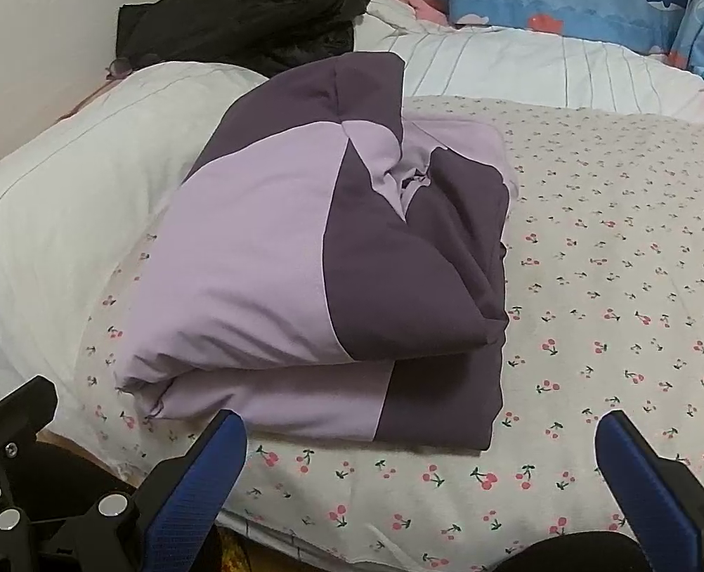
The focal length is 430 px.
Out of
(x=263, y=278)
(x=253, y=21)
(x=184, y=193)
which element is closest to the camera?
(x=263, y=278)

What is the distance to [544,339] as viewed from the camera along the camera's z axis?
0.343 m

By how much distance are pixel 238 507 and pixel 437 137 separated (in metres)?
0.382

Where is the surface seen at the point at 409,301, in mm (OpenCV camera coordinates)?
(30, 8, 220)

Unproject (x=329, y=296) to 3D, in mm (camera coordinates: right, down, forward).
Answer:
(-12, 6, 226)

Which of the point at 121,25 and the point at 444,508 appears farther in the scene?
the point at 121,25

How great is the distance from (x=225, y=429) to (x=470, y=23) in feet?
4.006

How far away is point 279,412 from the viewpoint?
0.906 ft

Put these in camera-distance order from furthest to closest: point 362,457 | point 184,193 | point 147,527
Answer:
1. point 184,193
2. point 362,457
3. point 147,527

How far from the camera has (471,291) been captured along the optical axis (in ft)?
0.779

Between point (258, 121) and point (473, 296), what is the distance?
259 millimetres

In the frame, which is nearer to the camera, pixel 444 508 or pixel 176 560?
pixel 176 560

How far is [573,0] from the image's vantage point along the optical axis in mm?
863

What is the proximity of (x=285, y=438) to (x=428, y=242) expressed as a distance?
174mm

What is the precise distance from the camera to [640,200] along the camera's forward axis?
475 millimetres

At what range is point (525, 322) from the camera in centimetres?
36.0

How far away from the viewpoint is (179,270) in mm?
269

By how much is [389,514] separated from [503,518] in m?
0.079

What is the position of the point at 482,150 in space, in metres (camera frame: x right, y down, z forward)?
(0.120, -0.129, 0.383)

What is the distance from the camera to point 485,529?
0.254m

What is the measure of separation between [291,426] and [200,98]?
0.561 metres

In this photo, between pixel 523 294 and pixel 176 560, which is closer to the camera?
pixel 176 560

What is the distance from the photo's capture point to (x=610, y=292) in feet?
1.218
